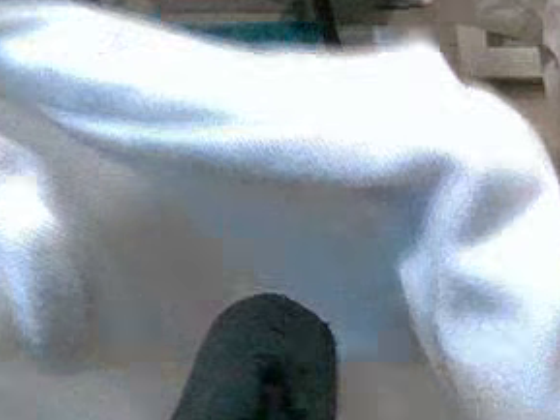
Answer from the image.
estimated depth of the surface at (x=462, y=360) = 83 mm
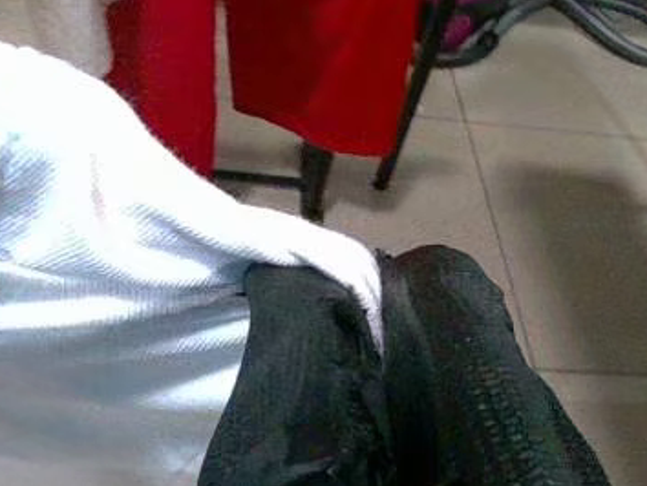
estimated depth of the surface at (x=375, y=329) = 80 mm
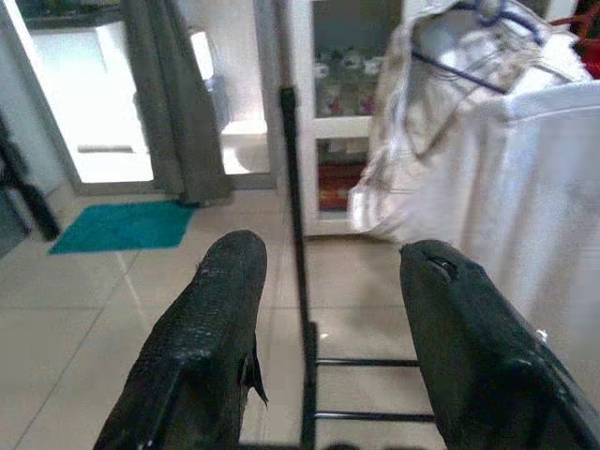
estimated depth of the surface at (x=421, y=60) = 437 mm
